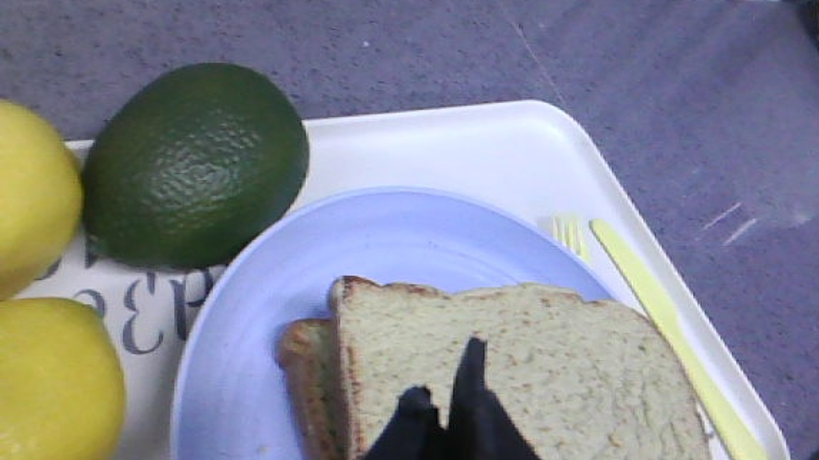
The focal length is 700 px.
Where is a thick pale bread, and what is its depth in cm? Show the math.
Pixel: (595, 389)
Edges: (336, 336), (710, 457)
Span in pixels = sqrt((710 - 336)**2 + (457 - 336)**2) = 393 px
Real span ~ 15.2 cm
Depth = focal length * real span / span in pixels = 700 * 15.2 / 393 = 27.1 cm
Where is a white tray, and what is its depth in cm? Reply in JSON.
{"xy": [519, 156], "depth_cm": 42.1}
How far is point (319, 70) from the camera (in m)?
0.382
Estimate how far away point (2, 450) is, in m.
0.174
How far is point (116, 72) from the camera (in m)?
0.311
